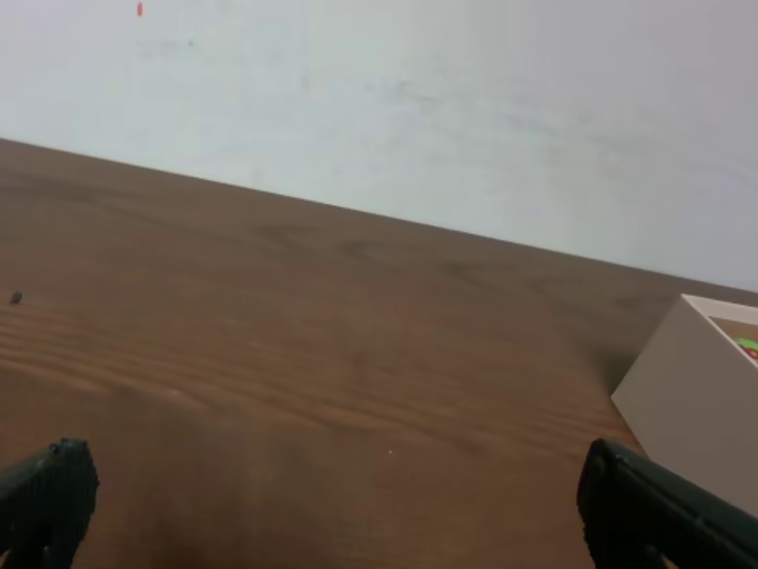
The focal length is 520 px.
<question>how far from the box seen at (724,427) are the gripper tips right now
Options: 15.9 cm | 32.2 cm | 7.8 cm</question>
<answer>32.2 cm</answer>
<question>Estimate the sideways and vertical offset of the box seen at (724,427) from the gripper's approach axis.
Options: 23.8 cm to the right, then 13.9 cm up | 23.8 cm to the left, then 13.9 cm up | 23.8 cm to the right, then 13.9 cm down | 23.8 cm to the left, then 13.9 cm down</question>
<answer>23.8 cm to the right, then 13.9 cm down</answer>
